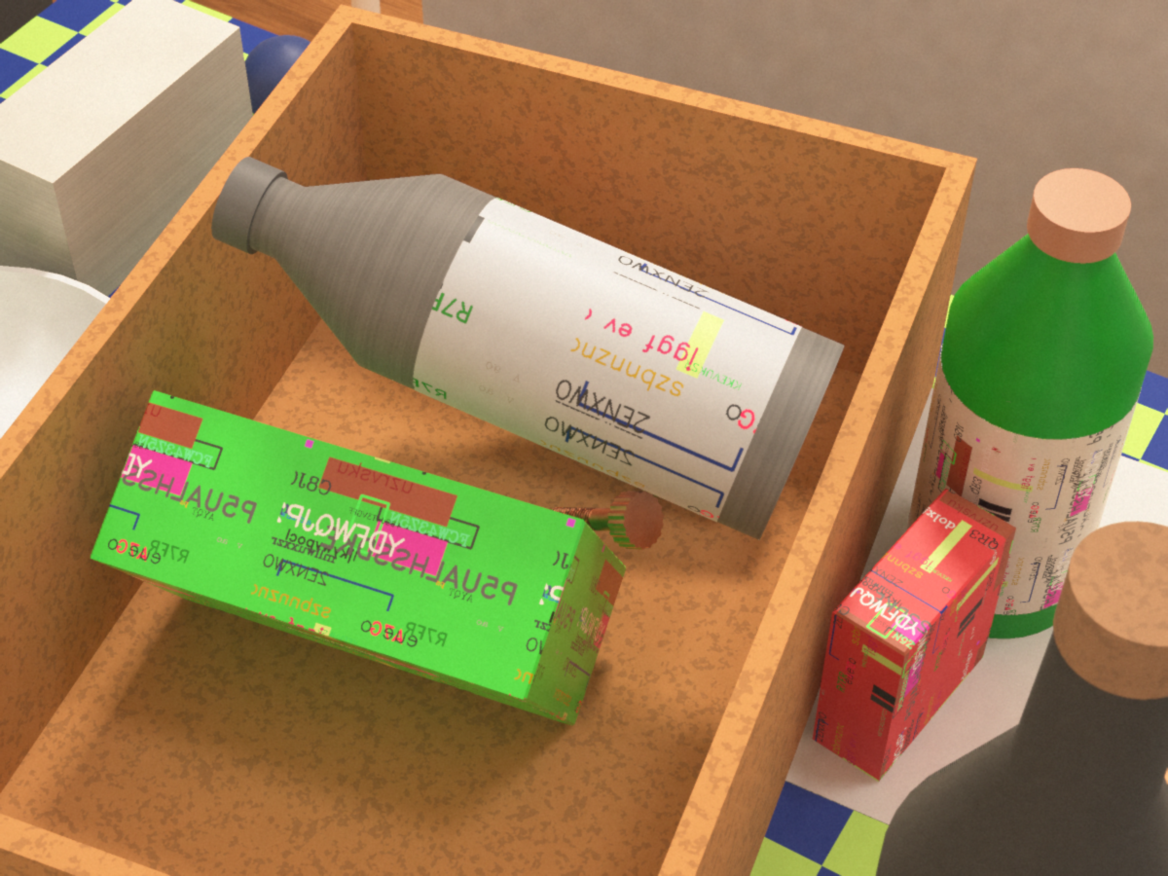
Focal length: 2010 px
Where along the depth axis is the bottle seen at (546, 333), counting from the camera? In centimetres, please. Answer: 62.9
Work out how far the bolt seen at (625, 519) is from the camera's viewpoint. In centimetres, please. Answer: 65.4
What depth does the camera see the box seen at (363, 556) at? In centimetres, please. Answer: 65.1
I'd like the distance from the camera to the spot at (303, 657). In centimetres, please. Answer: 73.2
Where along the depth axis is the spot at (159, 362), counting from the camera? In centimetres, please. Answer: 71.7
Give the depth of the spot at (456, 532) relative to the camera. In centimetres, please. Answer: 64.7
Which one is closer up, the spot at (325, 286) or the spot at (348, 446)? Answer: spot at (325, 286)
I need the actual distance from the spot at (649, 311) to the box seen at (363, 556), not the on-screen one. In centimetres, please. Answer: 12.2
